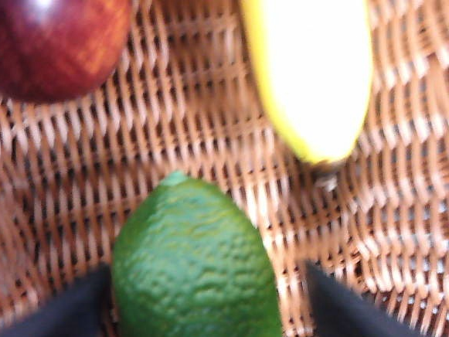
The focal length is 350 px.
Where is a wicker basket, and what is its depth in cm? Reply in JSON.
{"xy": [186, 132], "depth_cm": 14.6}
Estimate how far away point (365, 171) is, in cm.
14.3
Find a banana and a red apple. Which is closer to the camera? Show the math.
Banana: pixel (311, 73), depth ≈ 11.5 cm
Red apple: pixel (39, 43), depth ≈ 9.3 cm
Comparison: 9.3 < 11.5
Answer: red apple
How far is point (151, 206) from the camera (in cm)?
10.8
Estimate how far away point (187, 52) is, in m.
0.14
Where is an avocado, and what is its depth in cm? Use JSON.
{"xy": [195, 280], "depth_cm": 9.6}
